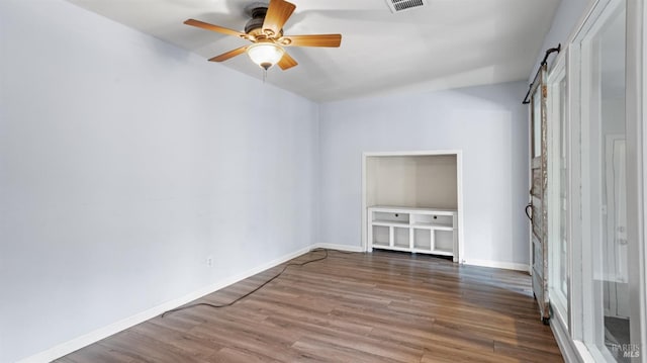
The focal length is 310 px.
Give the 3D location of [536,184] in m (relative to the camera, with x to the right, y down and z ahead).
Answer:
(2.13, 0.03, 3.16)

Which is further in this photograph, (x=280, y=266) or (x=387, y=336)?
(x=280, y=266)

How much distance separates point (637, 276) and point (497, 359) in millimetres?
1371

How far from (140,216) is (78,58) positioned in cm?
137

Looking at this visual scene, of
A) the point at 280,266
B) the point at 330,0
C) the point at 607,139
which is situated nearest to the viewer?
the point at 607,139

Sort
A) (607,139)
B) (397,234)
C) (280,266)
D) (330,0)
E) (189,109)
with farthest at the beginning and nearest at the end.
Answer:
(397,234) → (280,266) → (189,109) → (330,0) → (607,139)

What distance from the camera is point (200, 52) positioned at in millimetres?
3340

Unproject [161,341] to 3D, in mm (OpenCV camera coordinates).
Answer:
(-1307, 1287, 2537)

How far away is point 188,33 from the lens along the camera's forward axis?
9.57ft

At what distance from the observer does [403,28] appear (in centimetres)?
283

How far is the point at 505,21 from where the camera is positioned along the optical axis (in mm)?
2721

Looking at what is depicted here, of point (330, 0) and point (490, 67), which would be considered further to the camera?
point (490, 67)

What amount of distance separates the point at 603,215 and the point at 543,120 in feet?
3.56

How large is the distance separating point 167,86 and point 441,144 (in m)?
3.78

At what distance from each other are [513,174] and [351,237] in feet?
8.72

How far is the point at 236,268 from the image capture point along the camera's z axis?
3932mm

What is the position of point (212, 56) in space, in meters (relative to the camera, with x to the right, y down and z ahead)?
(-1.23, -1.39, 3.49)

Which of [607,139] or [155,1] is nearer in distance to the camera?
[607,139]

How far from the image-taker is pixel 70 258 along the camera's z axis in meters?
2.40

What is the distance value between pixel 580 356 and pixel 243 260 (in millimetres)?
3361

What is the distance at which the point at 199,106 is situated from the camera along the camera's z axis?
347 centimetres

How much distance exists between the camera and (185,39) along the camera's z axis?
304 cm

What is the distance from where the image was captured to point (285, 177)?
4.91 meters
